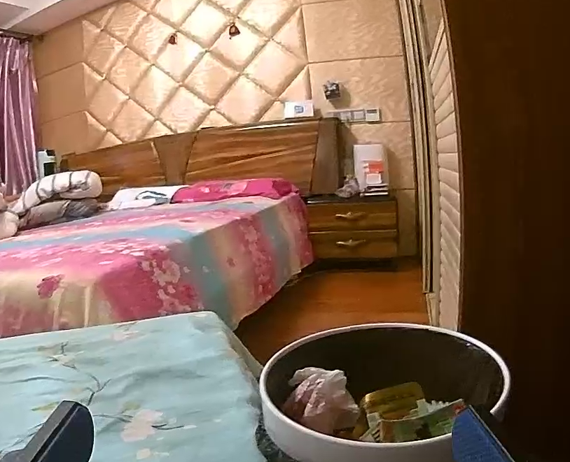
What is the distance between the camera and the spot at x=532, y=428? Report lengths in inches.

19.0 inches

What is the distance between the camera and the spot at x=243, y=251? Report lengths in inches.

59.7 inches

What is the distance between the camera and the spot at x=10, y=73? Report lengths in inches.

109.0 inches

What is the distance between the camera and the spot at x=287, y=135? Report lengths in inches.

101.2 inches

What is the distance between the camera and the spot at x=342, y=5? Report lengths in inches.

98.6 inches

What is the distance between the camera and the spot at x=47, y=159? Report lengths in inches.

119.8 inches

